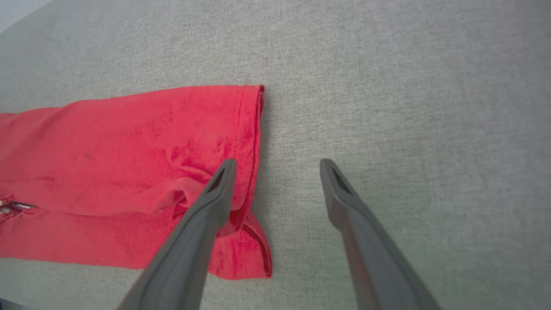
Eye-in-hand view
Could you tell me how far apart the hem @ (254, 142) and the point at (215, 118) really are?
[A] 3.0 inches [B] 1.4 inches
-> B
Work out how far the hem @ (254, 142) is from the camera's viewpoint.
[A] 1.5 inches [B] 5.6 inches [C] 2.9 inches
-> B
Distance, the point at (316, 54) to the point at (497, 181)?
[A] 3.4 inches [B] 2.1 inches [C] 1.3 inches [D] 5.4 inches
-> D
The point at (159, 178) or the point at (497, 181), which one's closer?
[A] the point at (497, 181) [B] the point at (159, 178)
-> A
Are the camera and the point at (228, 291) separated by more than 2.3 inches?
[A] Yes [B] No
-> A
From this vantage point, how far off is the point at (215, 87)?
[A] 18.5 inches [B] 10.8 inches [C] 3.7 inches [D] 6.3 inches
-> D
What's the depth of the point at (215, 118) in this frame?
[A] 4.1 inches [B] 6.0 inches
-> B
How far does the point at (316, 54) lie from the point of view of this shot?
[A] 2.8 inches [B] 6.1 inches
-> B
